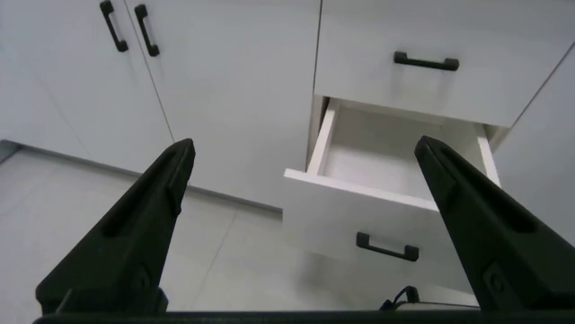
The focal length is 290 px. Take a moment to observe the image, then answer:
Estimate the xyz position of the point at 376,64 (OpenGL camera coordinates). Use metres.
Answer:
(0.161, 0.183, -0.523)

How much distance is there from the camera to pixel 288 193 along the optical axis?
0.479m

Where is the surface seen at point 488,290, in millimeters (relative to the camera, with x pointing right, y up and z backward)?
(59, -36, -86)

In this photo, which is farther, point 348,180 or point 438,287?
point 438,287

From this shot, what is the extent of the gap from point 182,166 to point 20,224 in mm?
1219

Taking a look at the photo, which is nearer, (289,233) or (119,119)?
(289,233)

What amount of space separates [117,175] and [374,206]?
0.999 meters

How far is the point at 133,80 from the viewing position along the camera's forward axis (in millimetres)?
698

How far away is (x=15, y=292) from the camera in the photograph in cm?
84.0

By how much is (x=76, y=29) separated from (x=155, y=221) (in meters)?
0.769

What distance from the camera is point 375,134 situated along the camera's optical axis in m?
0.767

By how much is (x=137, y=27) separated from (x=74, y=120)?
446mm

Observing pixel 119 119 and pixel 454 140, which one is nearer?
pixel 454 140

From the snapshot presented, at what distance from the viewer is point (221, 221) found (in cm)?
96.6

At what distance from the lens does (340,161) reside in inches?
27.94

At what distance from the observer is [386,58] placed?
1.678 ft

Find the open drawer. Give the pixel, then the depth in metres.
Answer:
(394, 171), 0.691 metres

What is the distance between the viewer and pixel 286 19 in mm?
510
